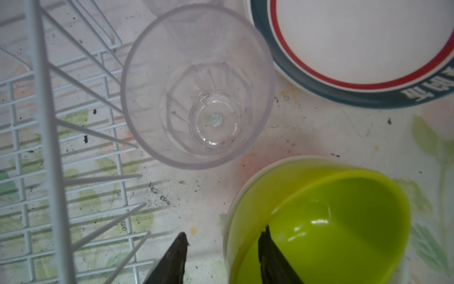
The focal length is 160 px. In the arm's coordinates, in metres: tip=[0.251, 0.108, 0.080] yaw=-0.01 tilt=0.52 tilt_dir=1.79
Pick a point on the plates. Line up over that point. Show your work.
Plates: at (356, 44)
Going straight down, the gripper lands at: (229, 204)
Offset right in the image ≈ 0.106 m
Offset up in the image ≈ 0.132 m
Image right, in the arm's axes = (cos(yaw), sin(yaw)) = (cos(-0.01), sin(-0.01)) = (1.000, -0.010)
Image up, in the arm's axes = (-sin(yaw), cos(yaw)) = (0.010, 1.000)
Move = offset right * image right + offset up * image up = 0.106 * (1.000, -0.010) + 0.132 * (0.010, 1.000) = (0.107, 0.131) m
Goal = tip + move = (0.251, 0.108) + (0.107, 0.131) = (0.358, 0.239) m
Length of the move = sqrt(0.107^2 + 0.131^2) = 0.169 m
Lined up already (within 0.02 m)? 0.169 >= 0.02, so no
